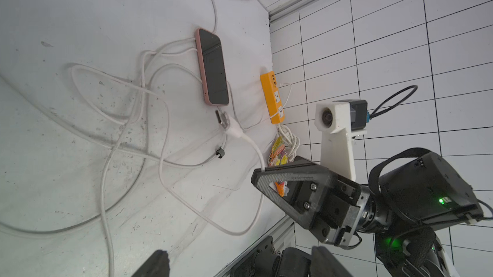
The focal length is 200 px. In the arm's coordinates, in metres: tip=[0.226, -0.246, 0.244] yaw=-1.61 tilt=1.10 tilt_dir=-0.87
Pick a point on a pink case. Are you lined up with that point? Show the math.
Pink case: at (197, 32)
Spot straight below the gripper: (70, 214)
Offset right in the image ≈ 0.165 m
Offset up in the image ≈ 0.314 m
Image right, in the arm's axes = (cos(yaw), sin(yaw)) = (cos(-1.61), sin(-1.61)) = (-0.039, -0.999)
Image up, in the arm's axes = (-sin(yaw), cos(yaw)) = (0.999, -0.039)
Move = offset right · image right + offset up · image up = 0.165 · (-0.039, -0.999) + 0.314 · (0.999, -0.039) = (0.307, -0.177) m
New position = tip + move = (0.226, -0.246) + (0.307, -0.177) = (0.533, -0.423) m
Distance to move = √(0.307² + (-0.177)²) = 0.354 m
Lined up (within 0.02 m)? 0.354 ≥ 0.02, so no
